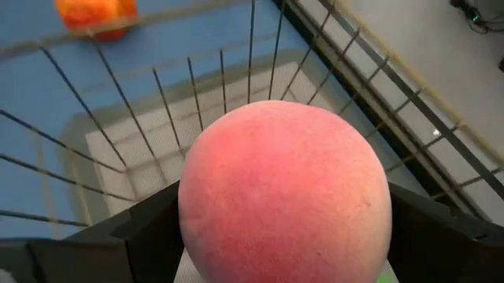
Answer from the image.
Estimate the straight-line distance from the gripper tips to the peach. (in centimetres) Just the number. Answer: 4.0
